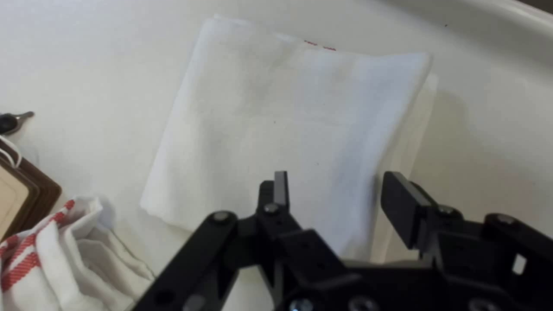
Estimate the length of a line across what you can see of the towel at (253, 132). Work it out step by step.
Real size ≈ 14.7 cm
Edge pixels: (169, 117), (383, 156)
Size in the image = √((383 − 169)² + (156 − 117)²) = 218 px
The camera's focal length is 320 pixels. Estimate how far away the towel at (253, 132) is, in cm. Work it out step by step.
Depth = focal length × real size ÷ size in the image = 320 × 14.7 ÷ 218 = 21.6 cm
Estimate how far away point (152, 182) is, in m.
0.225
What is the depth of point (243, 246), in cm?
11.6
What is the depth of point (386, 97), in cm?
18.8
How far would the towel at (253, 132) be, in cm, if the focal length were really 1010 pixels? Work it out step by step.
Depth = focal length × real size ÷ size in the image = 1010 × 14.7 ÷ 218 = 68.1 cm
